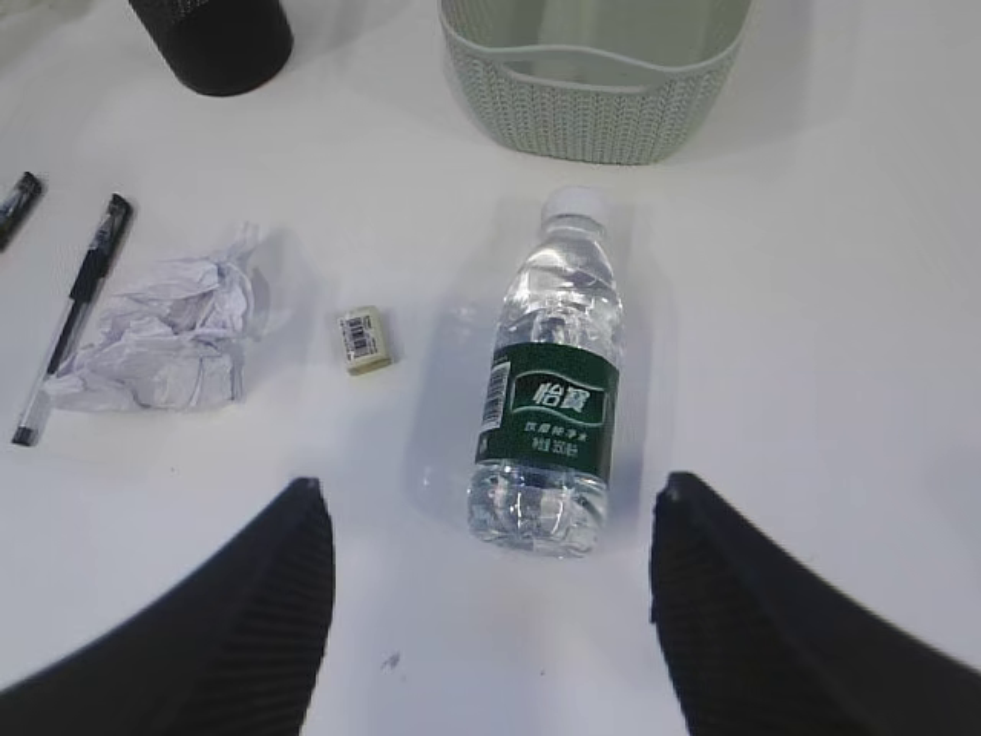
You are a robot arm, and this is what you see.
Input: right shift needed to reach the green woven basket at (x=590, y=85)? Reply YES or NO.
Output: YES
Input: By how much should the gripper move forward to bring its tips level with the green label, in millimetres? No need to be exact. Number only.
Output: 183
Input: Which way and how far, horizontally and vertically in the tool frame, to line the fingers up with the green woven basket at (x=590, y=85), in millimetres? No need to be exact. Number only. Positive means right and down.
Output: (+55, -35)
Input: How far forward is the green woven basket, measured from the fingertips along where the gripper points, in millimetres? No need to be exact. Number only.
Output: 273
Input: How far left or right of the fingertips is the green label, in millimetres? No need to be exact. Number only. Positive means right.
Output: +31
